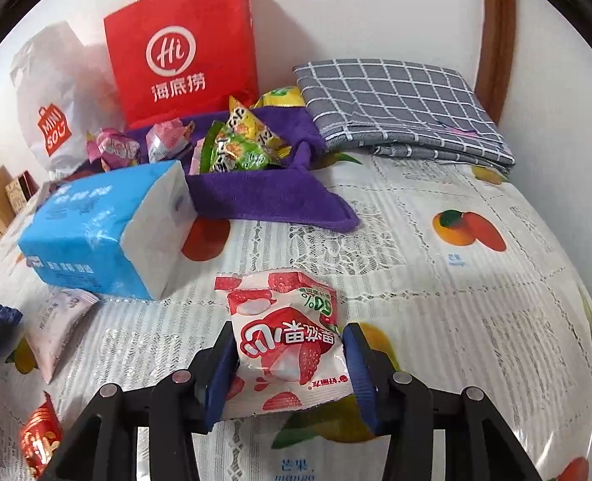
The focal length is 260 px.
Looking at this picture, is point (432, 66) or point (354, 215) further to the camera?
point (432, 66)

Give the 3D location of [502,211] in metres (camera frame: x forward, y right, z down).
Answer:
(0.209, 0.224, -0.037)

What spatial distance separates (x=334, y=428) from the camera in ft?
0.292

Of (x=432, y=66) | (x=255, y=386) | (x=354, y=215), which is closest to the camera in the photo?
(x=255, y=386)

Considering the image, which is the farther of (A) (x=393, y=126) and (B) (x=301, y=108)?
(B) (x=301, y=108)

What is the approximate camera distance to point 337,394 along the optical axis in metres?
0.090

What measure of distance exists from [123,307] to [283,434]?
0.129 meters

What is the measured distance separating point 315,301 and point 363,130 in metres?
0.224

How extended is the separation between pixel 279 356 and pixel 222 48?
15.03 inches

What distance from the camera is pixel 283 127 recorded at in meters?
0.316

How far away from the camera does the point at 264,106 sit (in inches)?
13.08

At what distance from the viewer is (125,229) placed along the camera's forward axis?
0.115 meters

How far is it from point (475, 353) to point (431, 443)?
3.86 inches

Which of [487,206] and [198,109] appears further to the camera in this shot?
[198,109]

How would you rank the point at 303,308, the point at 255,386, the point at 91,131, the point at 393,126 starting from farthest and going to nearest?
1. the point at 91,131
2. the point at 393,126
3. the point at 303,308
4. the point at 255,386

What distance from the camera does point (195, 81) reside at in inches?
12.08

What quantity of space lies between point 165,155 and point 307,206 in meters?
0.186

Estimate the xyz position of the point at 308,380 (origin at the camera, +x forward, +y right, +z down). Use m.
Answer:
(0.091, 0.005, 0.055)

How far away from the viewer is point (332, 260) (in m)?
0.165

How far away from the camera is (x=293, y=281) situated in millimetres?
124

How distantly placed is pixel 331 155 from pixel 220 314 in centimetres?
21.0

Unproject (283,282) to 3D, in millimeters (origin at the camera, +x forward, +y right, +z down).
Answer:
(122, -6, 20)

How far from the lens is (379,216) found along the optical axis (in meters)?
0.197
